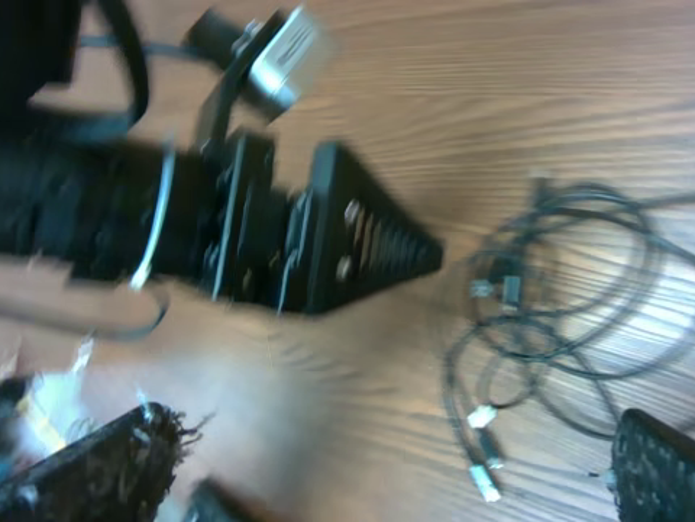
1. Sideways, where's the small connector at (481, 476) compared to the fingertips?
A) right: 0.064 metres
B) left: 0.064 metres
A)
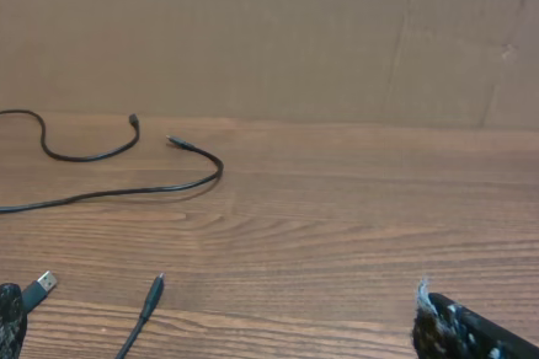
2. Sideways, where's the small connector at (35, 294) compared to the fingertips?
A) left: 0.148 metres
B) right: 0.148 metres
A)
